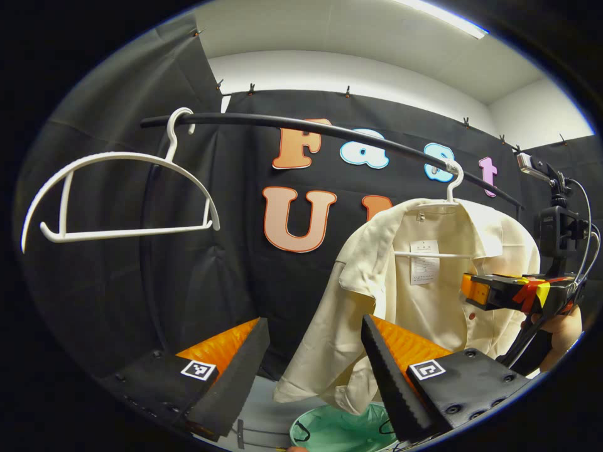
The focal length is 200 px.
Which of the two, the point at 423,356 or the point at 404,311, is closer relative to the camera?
the point at 423,356

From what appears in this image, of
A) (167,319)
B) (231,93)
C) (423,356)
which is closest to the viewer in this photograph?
(423,356)

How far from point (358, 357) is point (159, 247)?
709 mm

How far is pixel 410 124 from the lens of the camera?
0.834m

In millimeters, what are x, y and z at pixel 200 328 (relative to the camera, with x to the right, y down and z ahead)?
(-454, 506, 699)

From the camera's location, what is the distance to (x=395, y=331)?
106mm

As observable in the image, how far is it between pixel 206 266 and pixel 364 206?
761mm

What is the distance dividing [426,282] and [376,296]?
0.097 meters

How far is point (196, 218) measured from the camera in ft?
2.566

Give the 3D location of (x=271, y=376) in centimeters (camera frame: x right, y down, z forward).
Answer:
(-20.8, 106.3, 90.1)

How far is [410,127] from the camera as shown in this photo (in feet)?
2.732

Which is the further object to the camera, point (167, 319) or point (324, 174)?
point (324, 174)

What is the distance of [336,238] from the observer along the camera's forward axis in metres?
0.857

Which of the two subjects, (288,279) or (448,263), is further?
(288,279)

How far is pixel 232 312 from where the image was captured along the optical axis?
914mm

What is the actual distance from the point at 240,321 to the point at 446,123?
1.707 metres

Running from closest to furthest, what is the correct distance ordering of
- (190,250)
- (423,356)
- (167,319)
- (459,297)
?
(423,356)
(459,297)
(167,319)
(190,250)

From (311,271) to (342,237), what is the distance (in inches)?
8.79

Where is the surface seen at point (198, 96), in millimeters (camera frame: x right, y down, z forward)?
(-525, -724, 691)

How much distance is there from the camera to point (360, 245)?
339 millimetres

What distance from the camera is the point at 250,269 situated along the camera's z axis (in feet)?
3.053

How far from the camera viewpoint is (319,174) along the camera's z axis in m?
0.867

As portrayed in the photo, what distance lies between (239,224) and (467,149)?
51.08 inches
